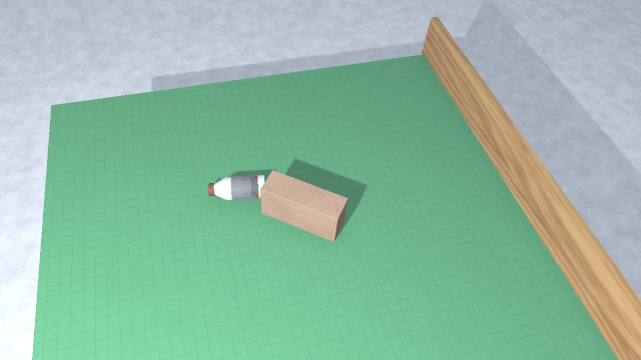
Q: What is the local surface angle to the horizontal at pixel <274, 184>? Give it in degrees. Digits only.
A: 0
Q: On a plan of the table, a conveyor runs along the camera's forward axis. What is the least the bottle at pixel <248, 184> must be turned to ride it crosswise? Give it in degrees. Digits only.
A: 7
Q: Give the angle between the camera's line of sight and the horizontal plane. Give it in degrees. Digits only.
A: 52
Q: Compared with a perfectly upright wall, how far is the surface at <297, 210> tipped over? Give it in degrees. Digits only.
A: 1
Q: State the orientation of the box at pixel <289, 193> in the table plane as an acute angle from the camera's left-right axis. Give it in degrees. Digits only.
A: 23
